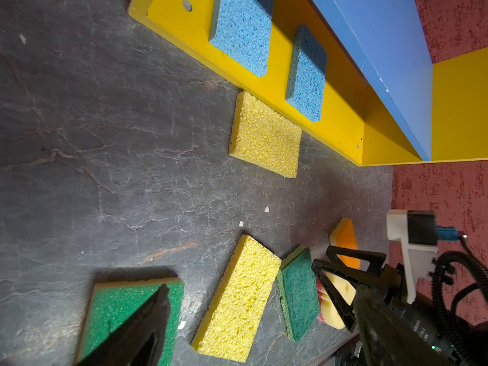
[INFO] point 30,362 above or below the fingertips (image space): Below
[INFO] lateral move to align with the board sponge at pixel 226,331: Left 38mm
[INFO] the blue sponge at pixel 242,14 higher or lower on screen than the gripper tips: Higher
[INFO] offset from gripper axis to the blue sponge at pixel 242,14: Left 18mm; up 139mm
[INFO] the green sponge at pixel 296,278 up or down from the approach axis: Down
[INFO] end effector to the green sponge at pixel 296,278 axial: 157mm
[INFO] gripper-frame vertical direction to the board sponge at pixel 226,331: Down
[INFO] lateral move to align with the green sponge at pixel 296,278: Right 54mm
